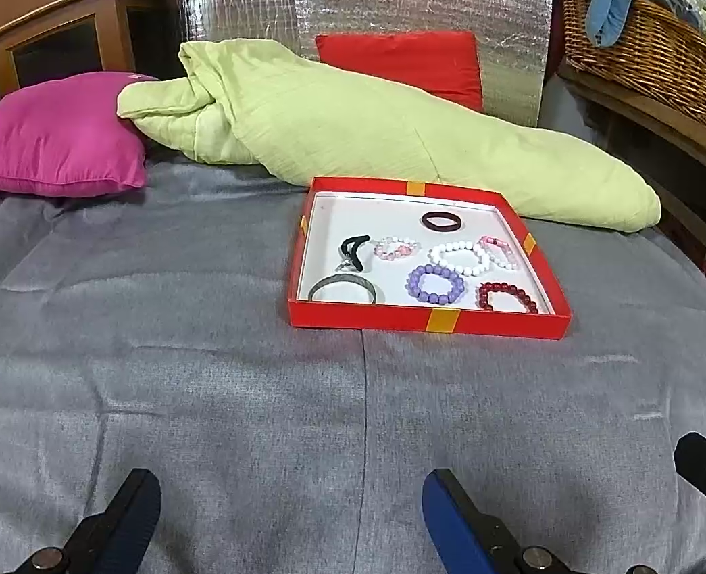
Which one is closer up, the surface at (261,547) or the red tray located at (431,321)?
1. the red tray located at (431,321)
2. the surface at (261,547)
2
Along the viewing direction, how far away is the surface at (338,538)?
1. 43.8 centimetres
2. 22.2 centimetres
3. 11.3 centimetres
2
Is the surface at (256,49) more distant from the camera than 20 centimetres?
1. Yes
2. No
1
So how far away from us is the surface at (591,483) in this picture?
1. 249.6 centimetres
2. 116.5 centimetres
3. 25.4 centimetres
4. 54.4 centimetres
3
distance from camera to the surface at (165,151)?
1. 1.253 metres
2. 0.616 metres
2
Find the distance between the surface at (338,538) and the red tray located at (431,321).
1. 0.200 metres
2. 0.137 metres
1
